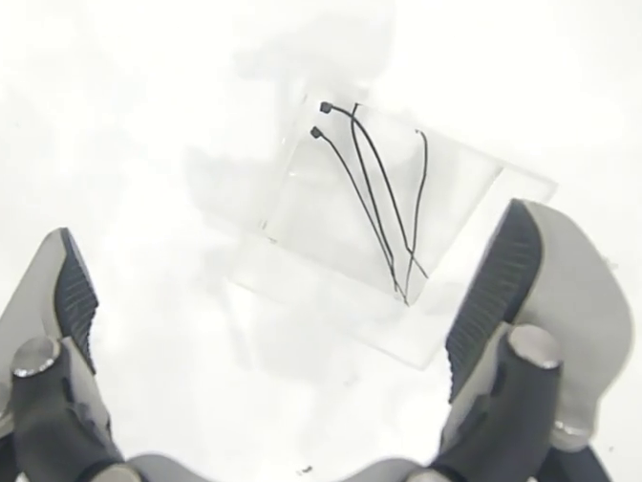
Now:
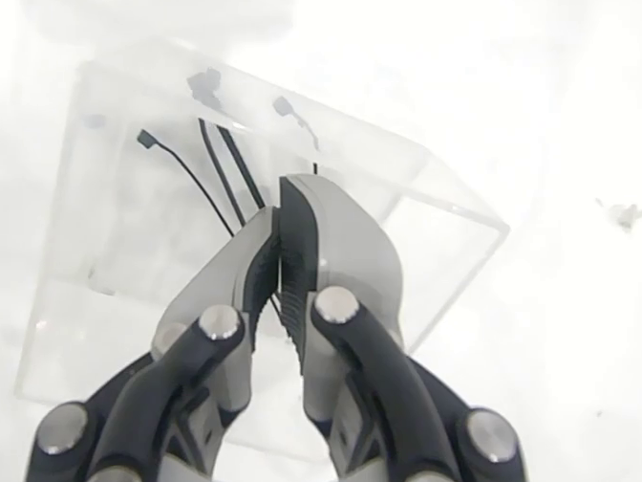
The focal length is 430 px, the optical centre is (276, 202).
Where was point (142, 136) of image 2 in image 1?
[314, 130]
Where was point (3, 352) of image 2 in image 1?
[202, 272]
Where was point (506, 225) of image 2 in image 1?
hidden
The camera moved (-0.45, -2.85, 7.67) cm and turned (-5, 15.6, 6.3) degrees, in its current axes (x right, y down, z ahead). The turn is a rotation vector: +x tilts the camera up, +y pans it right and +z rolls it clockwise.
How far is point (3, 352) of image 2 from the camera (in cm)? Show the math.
Match in image 1: (202, 272)
Lens distortion: small
Without the rotation = (202, 272) rotated by (5, -15.6, -6.3) degrees = (81, 253)
Disparity in y = 253 - 352 = -99 px
Pixels from centre = 253 - 202 = 51 px
Depth = (focal length * move down - pixels from centre * move ahead) / disparity = (430 * (-2.85) - 51 * 7.67) / (-99) = (-1225.5 - 391.17) / (-99) = -1616.67 / (-99) = 16.3 cm
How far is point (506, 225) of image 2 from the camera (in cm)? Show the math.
Match in image 1: hidden, so can't triangulate
Depth by eye ≈ 14.2 cm
